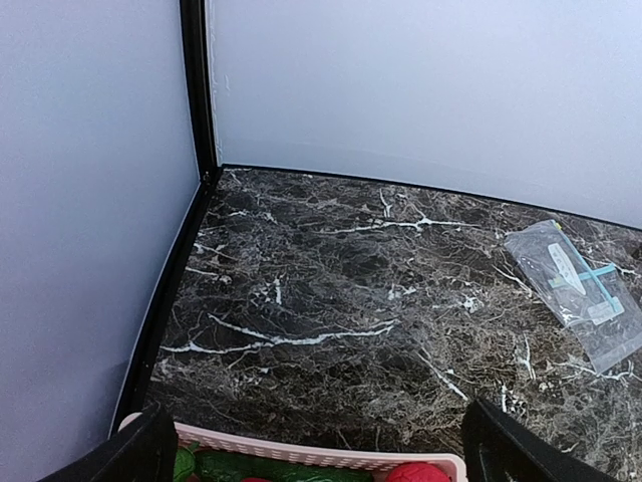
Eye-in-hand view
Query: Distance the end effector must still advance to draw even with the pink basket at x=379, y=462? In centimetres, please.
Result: The gripper's remaining advance to be level with the pink basket at x=379, y=462 is 8.4 centimetres.
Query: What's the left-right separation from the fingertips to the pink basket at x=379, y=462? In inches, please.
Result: The lateral shift required before the jaws line up with the pink basket at x=379, y=462 is 2.1 inches to the right.
